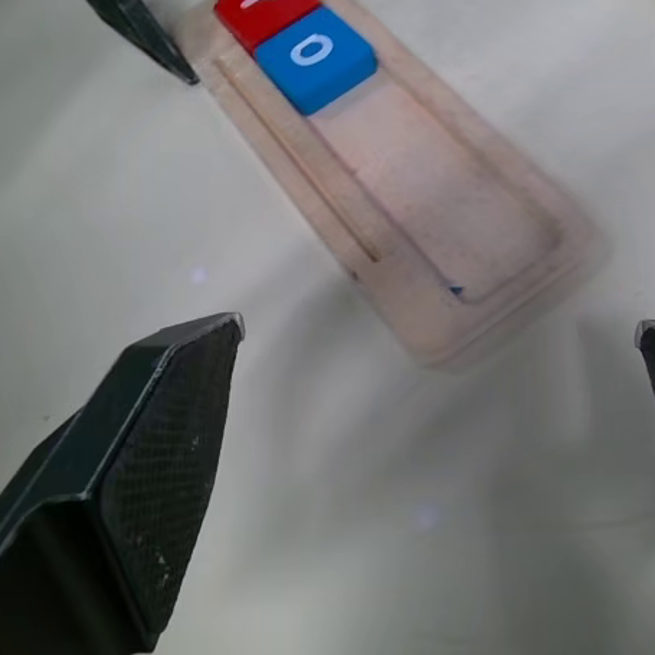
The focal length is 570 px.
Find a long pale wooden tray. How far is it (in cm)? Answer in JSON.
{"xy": [448, 226], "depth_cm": 16.0}
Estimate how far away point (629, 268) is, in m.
0.145
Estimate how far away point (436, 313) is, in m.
0.150
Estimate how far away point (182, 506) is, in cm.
7.5
